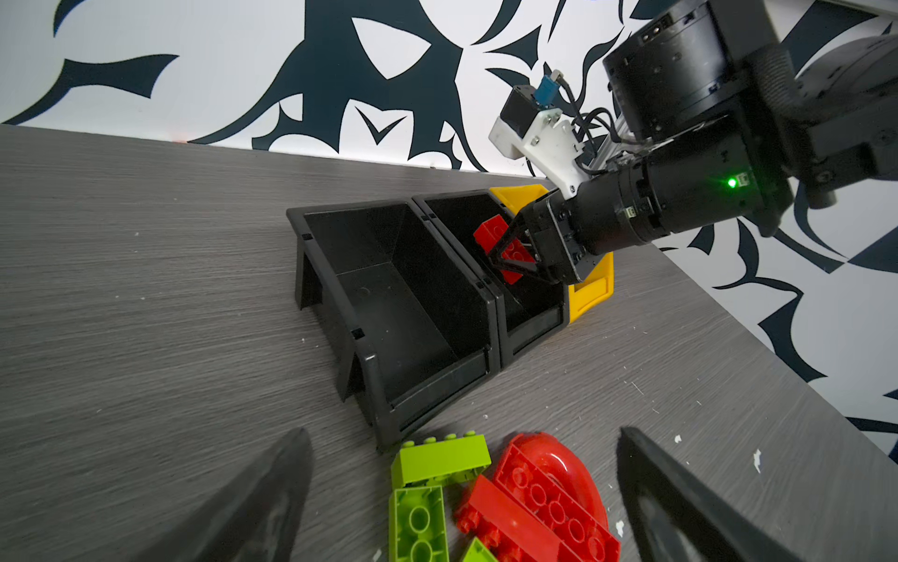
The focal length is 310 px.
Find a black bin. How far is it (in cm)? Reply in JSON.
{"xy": [403, 305], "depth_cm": 32.9}
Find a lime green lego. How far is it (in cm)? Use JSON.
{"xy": [416, 504], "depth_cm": 20.4}
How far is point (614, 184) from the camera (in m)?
0.23
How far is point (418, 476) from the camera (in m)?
0.20
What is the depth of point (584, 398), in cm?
33.4
